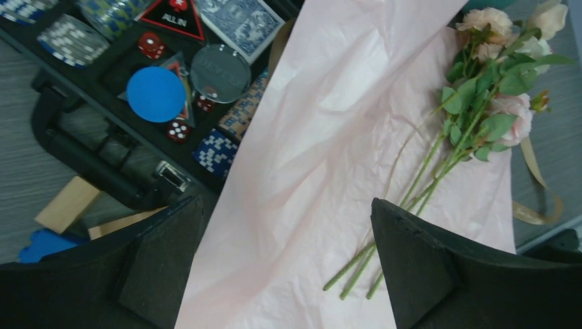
To tap the blue disc on the edge nearest to the gripper, which edge should the gripper aim for, left or right as seen by the camera?
(A) right (B) left
Answer:
(A)
In a top-bottom mirrored copy of this photo, which side shows the wooden block at (73,200), right or left?
(A) right (B) left
Answer:
(B)
Which direction, right or left, would a camera pan that heads toward the wooden block at (73,200)?
(A) right (B) left
Answer:
(B)
Is the left half of the image free of the blue disc?
(A) yes (B) no
Answer:
(B)
